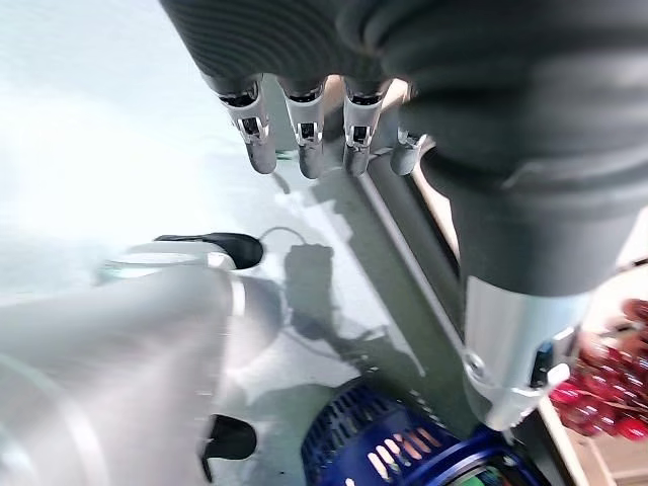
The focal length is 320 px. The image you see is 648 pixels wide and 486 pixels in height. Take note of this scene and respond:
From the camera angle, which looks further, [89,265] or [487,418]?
[89,265]

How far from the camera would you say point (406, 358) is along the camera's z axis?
31.76 inches

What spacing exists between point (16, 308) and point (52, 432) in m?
0.057

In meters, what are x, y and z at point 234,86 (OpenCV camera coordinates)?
(-0.030, -0.056, 0.101)

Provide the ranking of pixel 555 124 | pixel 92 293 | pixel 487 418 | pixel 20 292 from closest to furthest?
pixel 555 124, pixel 487 418, pixel 92 293, pixel 20 292

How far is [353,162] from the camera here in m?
0.170

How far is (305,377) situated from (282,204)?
15.71 inches

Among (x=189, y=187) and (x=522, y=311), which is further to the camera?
(x=189, y=187)

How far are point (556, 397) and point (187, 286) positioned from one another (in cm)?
40.7

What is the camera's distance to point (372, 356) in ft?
2.556

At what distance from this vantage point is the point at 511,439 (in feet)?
1.327

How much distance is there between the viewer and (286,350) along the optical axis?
718mm

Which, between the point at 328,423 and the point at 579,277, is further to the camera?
the point at 328,423

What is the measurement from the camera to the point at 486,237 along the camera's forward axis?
68 millimetres

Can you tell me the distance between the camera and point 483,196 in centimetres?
6.2

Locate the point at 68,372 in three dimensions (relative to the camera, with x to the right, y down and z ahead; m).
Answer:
(-0.067, 0.028, 0.082)

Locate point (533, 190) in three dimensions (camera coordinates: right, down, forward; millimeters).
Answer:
(36, -13, 56)

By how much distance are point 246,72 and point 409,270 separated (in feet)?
2.448

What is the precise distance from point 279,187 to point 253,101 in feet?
1.909

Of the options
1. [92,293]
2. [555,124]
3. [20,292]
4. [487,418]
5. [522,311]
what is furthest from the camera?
[20,292]

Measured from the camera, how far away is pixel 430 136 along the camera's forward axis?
0.214ft

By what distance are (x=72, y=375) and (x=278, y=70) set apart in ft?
0.315

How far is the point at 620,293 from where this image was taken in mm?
365
